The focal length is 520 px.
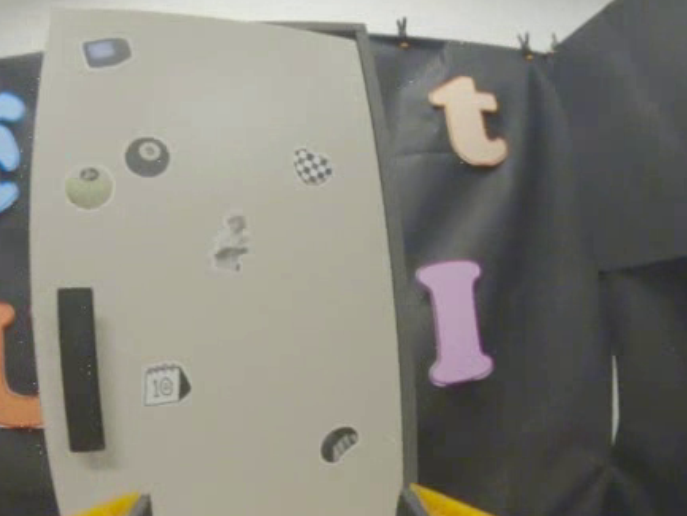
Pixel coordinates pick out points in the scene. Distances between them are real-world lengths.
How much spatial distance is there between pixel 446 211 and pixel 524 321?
0.357 m

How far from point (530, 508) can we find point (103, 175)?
4.302 feet

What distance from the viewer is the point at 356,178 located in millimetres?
556

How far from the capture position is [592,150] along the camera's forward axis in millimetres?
1262

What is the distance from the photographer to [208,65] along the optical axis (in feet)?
1.585

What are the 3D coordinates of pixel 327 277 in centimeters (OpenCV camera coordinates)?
(-1.5, 2.1, 51.5)

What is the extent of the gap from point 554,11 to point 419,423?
65.92 inches

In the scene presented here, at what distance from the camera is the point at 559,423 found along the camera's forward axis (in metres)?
1.194

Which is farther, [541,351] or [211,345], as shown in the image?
[541,351]

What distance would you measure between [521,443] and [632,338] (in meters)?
0.415

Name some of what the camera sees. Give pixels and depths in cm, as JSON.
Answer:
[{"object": "shoe cabinet", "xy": [243, 356], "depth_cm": 45.0}]

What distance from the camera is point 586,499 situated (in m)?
1.177

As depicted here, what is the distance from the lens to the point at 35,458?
2.793ft

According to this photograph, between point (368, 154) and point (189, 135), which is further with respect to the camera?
point (368, 154)

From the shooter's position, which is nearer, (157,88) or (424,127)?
(157,88)

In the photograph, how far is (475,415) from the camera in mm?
1157

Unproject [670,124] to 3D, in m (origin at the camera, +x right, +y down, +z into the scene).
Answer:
(0.744, -0.359, 0.965)

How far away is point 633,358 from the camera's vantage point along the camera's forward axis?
1163 mm
